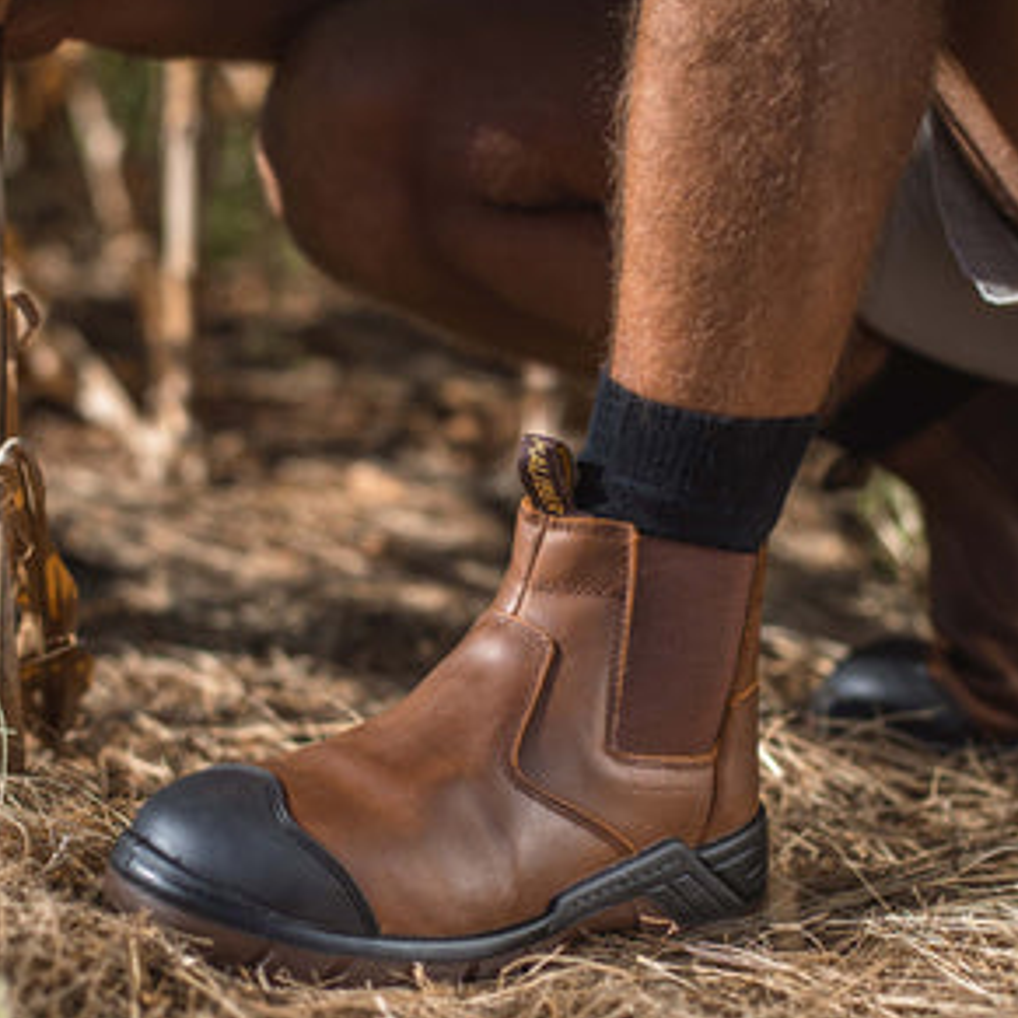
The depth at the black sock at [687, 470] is ninety-seven centimetres.
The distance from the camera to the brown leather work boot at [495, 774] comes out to ninety-eight centimetres.
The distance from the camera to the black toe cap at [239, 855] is ninety-three centimetres.
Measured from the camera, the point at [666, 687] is ninety-nine centimetres away.
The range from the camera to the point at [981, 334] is one hundred twenty-two centimetres.
